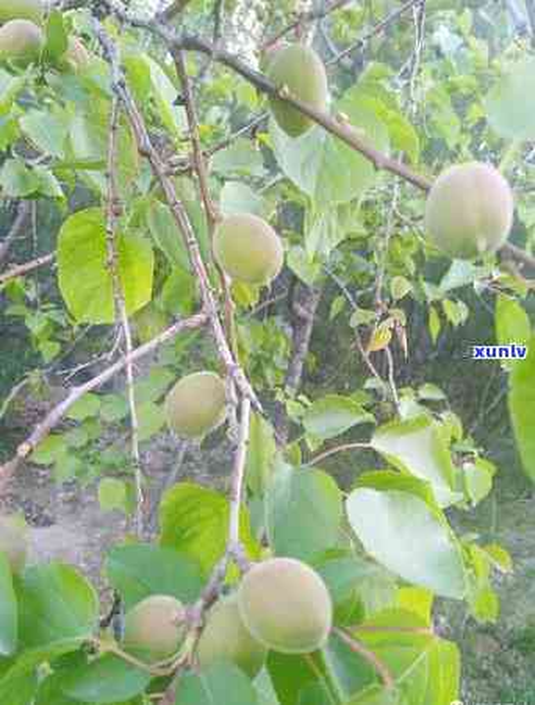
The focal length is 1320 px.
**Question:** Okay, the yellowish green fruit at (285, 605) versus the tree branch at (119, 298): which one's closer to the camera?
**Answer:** The yellowish green fruit.

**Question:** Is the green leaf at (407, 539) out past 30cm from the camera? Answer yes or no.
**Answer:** Yes.

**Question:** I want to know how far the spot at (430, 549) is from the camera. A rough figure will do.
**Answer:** 53cm.

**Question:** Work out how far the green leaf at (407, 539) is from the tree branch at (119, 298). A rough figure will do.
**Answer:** 24cm.

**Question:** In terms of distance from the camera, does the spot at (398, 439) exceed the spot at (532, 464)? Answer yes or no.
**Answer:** Yes.

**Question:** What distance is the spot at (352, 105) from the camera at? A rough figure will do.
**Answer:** 72cm.

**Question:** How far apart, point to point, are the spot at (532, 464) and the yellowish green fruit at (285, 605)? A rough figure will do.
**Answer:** 11cm.

